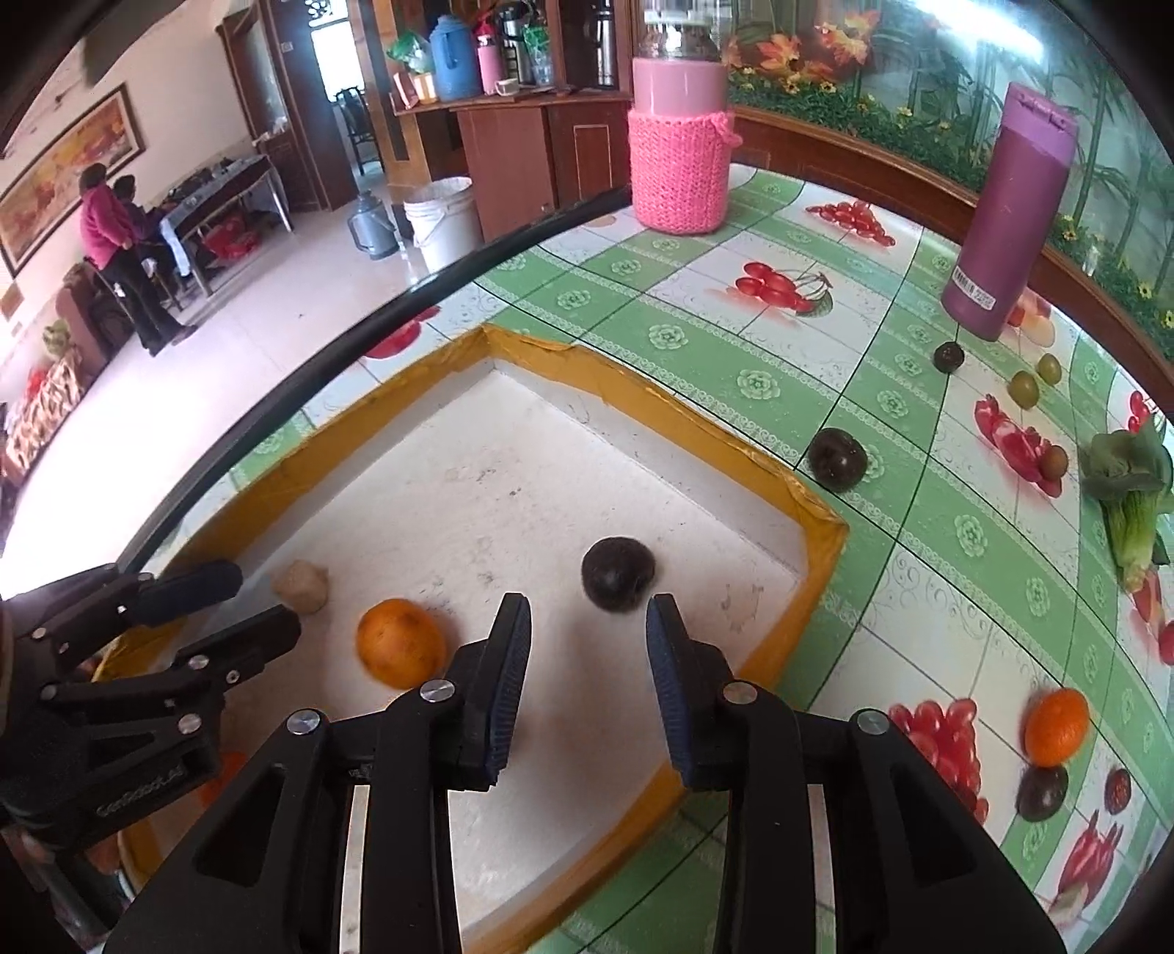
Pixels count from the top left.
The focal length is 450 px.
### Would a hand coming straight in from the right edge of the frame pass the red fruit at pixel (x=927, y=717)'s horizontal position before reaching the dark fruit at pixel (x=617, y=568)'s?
yes

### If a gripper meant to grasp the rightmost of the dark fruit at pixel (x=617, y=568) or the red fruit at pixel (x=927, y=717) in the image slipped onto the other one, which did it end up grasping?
the dark fruit

